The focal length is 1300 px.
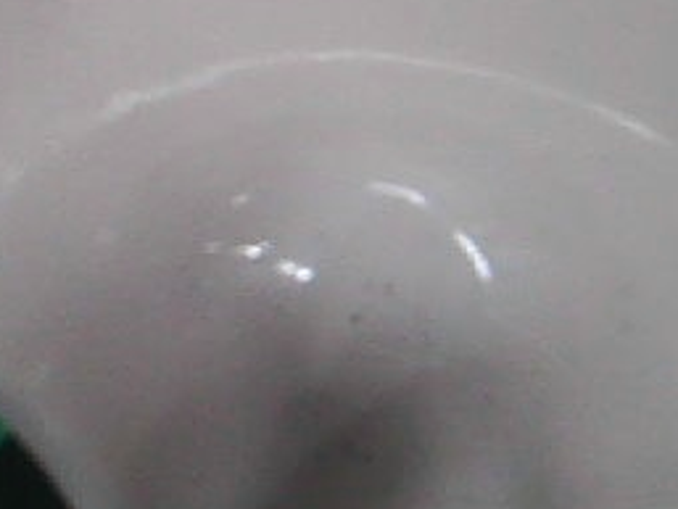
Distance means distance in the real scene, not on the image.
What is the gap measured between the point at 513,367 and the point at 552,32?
0.090ft

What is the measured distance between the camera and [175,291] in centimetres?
9.7

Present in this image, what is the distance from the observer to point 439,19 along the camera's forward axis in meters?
0.106

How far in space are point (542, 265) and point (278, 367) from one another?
0.021m

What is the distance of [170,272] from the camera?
3.81 inches

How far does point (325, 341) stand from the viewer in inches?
3.74

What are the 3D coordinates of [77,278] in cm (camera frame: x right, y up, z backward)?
(-1.9, -0.2, -9.7)

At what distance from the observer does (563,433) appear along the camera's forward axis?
0.318ft

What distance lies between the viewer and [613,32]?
0.105 metres

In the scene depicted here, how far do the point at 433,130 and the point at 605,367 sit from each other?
2.2 cm

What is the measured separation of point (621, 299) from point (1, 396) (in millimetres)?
59

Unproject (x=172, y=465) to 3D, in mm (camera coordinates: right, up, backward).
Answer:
(-12, -14, -94)

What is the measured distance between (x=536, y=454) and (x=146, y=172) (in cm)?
3.6

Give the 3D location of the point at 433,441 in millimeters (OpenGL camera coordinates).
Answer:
(7, -13, -94)

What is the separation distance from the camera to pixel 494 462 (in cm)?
9.6

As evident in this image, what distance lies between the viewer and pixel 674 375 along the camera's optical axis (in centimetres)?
9.8

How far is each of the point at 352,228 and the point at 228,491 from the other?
20mm

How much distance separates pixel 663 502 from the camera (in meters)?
0.096
